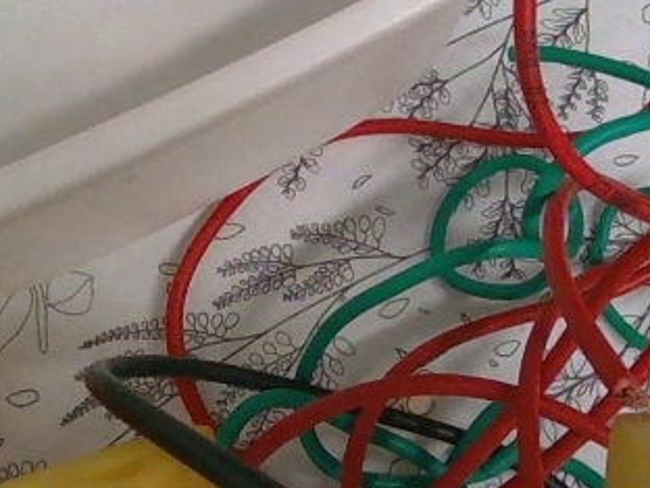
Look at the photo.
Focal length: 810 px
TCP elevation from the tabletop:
6.0cm.
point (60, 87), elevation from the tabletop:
0.0cm.
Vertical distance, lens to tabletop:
15.9cm.
